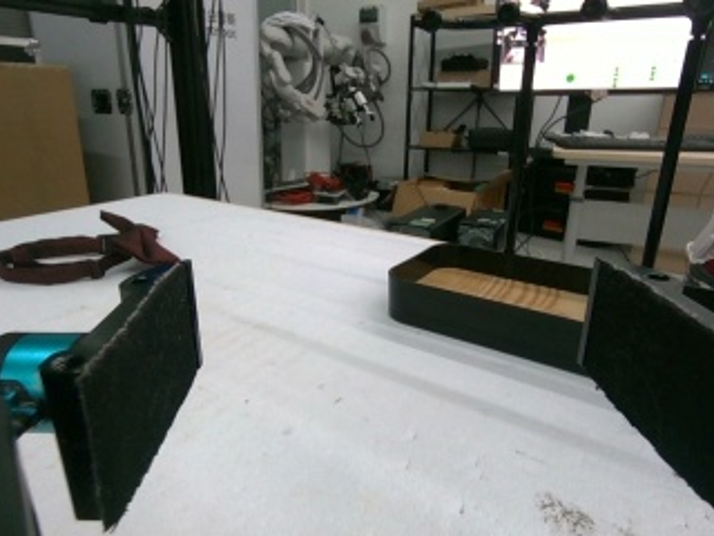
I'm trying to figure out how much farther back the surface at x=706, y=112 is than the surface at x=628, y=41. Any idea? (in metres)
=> 0.58
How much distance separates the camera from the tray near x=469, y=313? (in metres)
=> 0.29
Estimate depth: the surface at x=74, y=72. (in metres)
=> 2.05
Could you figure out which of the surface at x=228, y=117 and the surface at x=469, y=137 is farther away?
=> surface at x=469, y=137
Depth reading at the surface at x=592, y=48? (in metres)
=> 1.53
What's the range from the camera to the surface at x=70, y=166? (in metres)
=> 1.80
